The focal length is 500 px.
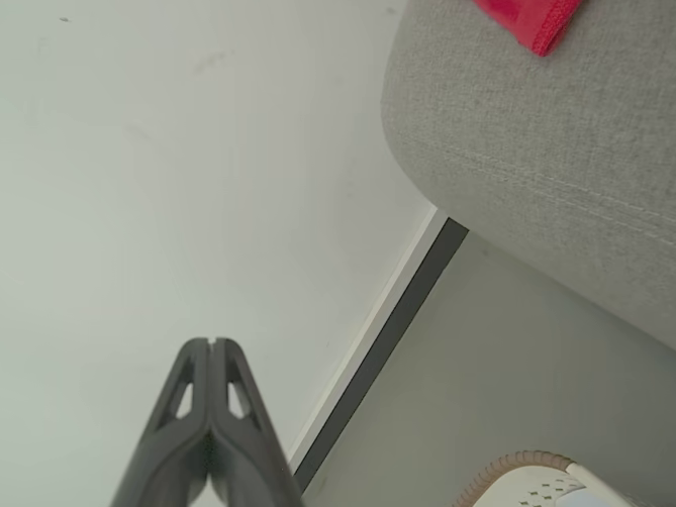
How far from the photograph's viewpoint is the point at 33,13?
504 millimetres

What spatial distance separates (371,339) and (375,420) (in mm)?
145

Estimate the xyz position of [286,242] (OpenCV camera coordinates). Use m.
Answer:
(-0.072, -0.015, 0.691)

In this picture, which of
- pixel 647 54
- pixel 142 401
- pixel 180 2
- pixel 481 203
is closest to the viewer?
pixel 647 54

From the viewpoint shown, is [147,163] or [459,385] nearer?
[147,163]

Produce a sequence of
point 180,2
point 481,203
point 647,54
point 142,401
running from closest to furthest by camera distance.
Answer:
point 647,54, point 481,203, point 180,2, point 142,401

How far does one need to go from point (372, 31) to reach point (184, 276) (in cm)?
37.7

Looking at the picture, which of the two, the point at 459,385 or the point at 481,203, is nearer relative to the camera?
the point at 481,203

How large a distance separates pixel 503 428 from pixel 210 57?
1.829 ft

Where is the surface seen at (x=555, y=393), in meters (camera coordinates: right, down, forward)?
(0.235, 0.156, 0.591)

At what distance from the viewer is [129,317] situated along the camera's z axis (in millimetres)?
647

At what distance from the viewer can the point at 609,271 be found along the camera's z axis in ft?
0.818

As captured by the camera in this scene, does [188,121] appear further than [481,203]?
Yes

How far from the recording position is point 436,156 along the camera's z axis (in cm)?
35.2

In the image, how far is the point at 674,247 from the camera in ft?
0.688

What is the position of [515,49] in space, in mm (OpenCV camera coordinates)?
(83, -98, 278)

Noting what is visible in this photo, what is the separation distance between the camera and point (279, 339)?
0.738 metres

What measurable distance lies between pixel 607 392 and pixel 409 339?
318 millimetres

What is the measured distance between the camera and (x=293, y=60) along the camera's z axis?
0.617m

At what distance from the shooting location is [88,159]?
0.568 metres

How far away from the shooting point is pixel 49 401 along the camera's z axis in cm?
64.3

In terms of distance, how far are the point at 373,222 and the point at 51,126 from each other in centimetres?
43.4

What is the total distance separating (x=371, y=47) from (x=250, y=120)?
0.544ft
